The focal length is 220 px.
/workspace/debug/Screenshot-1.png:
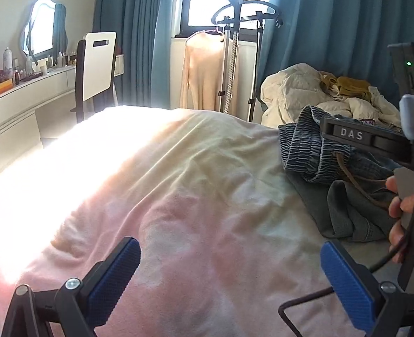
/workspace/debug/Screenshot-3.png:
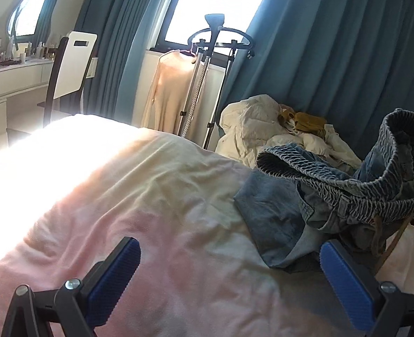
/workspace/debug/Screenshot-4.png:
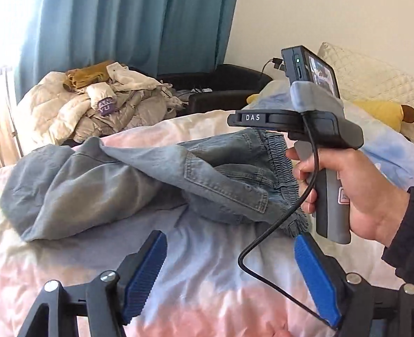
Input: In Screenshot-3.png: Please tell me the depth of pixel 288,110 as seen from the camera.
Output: 1208 millimetres
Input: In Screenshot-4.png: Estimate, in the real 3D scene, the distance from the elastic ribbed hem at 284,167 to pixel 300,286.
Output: 303 millimetres
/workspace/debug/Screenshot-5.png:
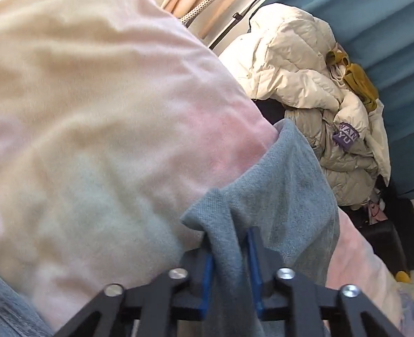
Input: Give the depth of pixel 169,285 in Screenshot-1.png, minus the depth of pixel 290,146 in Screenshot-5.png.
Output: -32 millimetres
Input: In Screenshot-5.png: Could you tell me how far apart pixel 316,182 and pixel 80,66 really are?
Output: 244 millimetres
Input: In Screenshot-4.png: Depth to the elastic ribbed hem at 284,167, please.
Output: 512 millimetres
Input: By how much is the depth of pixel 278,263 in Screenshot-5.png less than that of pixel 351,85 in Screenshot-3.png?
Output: 1111 millimetres
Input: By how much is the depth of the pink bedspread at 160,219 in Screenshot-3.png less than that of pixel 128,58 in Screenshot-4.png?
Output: 1037 millimetres
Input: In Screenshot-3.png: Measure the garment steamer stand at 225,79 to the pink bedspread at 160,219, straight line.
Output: 979 millimetres
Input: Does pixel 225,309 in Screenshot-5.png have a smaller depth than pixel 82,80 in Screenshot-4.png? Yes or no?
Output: yes
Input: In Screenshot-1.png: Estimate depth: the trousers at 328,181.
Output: 282 millimetres
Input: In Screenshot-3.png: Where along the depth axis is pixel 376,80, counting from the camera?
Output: 1107 millimetres
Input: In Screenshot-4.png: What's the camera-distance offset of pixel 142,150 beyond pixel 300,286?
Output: 106 millimetres
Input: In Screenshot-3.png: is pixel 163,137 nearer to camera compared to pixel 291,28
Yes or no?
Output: yes
